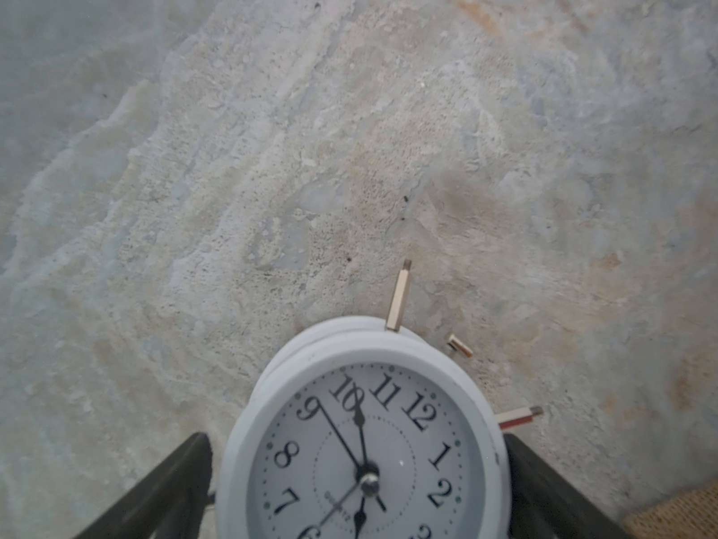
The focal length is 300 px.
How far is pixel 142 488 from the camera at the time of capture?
70mm

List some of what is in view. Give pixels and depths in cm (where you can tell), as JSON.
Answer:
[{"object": "table", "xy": [307, 163], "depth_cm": 13.5}, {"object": "white alarm clock", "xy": [368, 461]}]

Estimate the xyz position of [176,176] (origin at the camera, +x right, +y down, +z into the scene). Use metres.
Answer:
(-0.079, -0.038, 0.132)

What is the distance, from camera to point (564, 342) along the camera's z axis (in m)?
0.133

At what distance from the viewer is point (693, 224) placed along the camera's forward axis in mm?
139

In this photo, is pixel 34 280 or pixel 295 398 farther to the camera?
pixel 34 280

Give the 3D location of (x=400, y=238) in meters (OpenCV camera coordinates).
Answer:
(0.018, -0.012, 0.134)

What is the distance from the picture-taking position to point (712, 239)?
0.455 feet

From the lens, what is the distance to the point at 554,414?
0.130m

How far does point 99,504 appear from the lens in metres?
0.120

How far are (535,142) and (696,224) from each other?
3.25 inches

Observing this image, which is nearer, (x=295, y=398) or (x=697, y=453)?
(x=295, y=398)

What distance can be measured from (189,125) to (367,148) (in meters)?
0.079

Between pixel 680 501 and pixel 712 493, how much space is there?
0.013m

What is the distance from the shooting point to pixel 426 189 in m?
0.136

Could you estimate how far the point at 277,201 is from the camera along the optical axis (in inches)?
5.24

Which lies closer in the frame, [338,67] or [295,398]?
[295,398]

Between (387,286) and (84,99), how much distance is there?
153 mm
